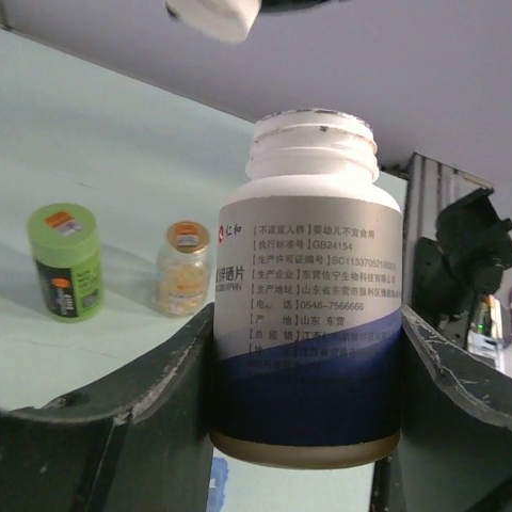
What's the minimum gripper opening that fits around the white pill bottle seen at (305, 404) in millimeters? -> About 47 mm.
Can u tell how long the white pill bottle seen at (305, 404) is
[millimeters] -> Best guess, 85 mm.
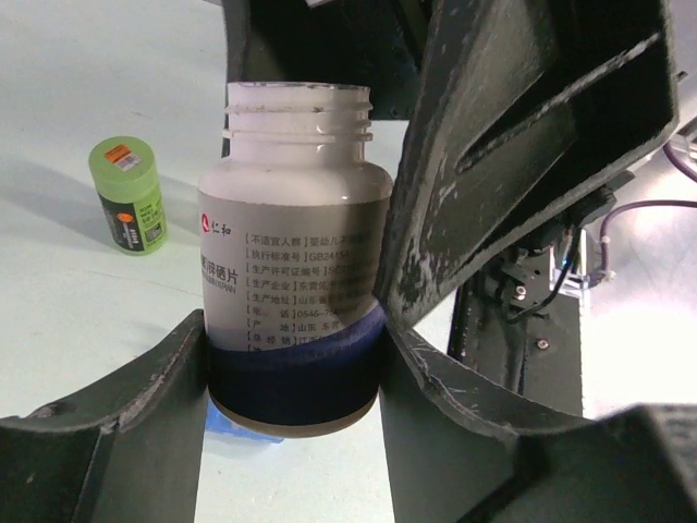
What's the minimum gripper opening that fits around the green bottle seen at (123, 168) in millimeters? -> About 45 mm.
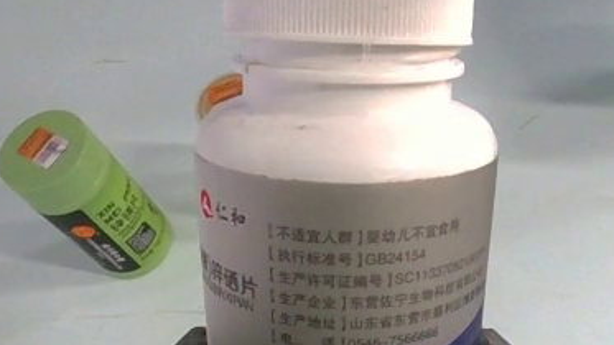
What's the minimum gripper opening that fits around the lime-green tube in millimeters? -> About 47 mm.
